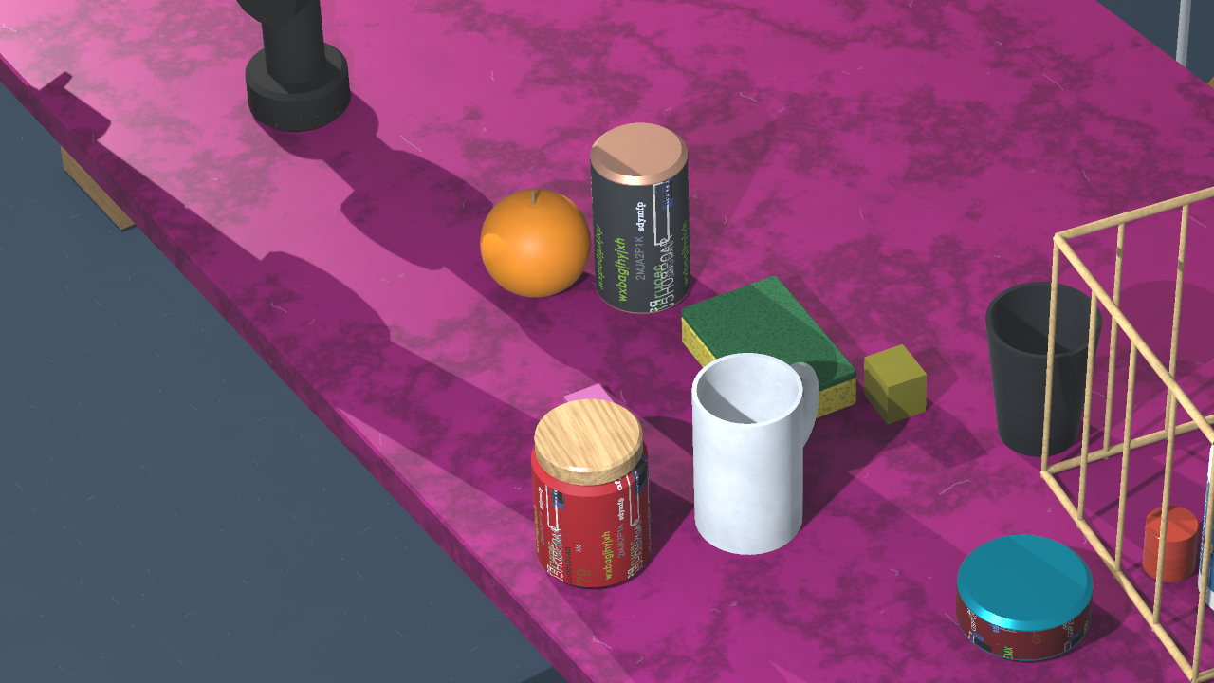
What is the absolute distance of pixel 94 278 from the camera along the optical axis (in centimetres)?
423.6

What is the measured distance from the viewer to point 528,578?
8.477 ft

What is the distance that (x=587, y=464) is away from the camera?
250.8 centimetres

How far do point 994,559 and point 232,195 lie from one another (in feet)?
2.185

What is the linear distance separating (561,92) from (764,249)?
23.5 centimetres

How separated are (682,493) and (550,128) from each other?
399 millimetres

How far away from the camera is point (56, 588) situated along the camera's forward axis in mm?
3889

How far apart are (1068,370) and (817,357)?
0.184m

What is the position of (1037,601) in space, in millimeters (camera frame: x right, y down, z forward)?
(267, 162, 2504)

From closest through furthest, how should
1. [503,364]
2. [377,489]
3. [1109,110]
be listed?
[503,364] < [1109,110] < [377,489]

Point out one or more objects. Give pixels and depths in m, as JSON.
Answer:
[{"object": "block", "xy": [894, 384], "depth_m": 2.662}, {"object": "jar", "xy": [591, 493], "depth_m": 2.515}]

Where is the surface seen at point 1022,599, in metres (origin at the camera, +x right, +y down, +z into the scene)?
(0.259, 0.161, 2.506)

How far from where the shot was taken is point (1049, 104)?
293.5 centimetres

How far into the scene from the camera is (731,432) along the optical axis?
2.525m

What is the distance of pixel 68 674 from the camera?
380.1 cm

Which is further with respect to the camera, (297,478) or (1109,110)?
(297,478)

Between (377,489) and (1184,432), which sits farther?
(377,489)

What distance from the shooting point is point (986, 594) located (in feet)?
8.237
